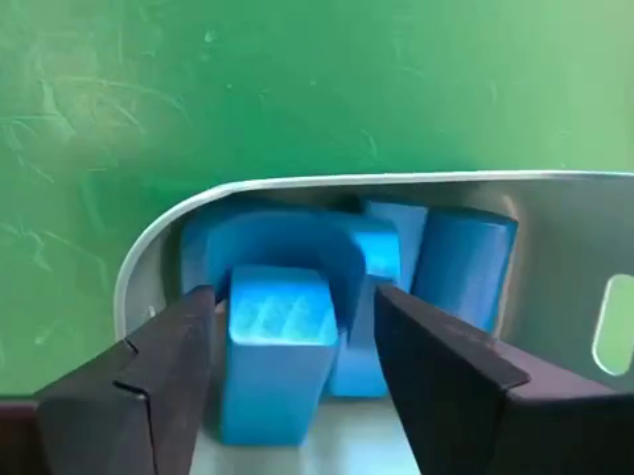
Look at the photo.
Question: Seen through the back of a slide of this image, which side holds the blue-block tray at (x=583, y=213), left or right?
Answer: left

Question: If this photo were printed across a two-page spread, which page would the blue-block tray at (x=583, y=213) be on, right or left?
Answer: right

